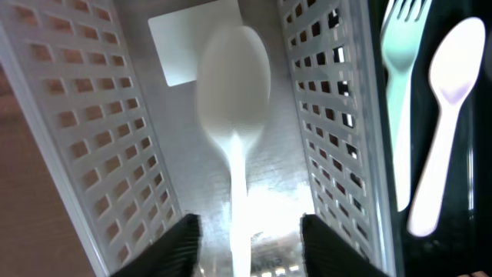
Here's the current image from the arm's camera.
<question>up or down in the cam view to aim at the white plastic utensil seen at (457, 60)
Answer in a sentence.</question>
<answer>It's up.</answer>
<question>lateral delta fingertips to the white plastic utensil seen at (457, 60)
[cm] Tell me briefly.</question>
<answer>14.2 centimeters to the right or so.</answer>
<question>how far ahead along the gripper direction is the white plastic utensil seen at (457, 60)
[cm] Answer in a sentence.</question>
<answer>It's 10.2 centimeters.</answer>
<question>Tool tip moves 5 centimeters along its heading. Still short of the fork seen at (405, 23) afterwards? Reply YES or NO.</question>
<answer>YES</answer>
<question>Side offset from my fingertips to the fork seen at (405, 23) (cm)? Tell me briefly.</question>
<answer>Something like 10.2 centimeters to the right.</answer>
